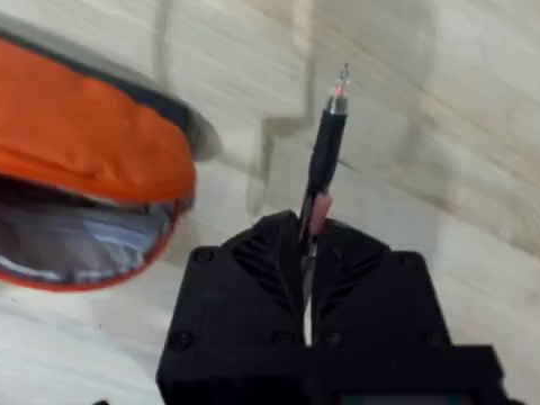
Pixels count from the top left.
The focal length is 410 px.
What's the depth to the open bag located at column 63, row 124?
19.4 cm
What's the depth to the spot at column 460, row 335?
33.7 cm
What's the depth to the spot at column 17, row 92?
19.5 cm
What's the depth to the spot at column 440, row 254?
29.9 cm
